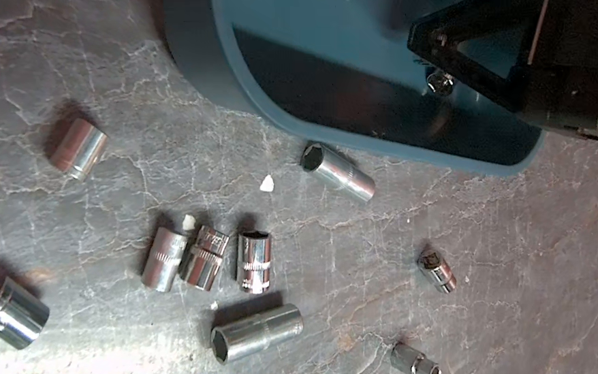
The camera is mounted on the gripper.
Based on this photo, what's the distance between the spot at (449, 123) and the spot at (329, 330) in millimetres? Leave out the unit. Answer: 151
Based on this photo, what's the distance between the spot at (68, 281) and the spot at (70, 57) in millimetres? Leave out the unit. Answer: 84
Based on this photo, what's the distance between the spot at (274, 246) and the spot at (129, 114) in millimetres? Leave out the unit. Answer: 104
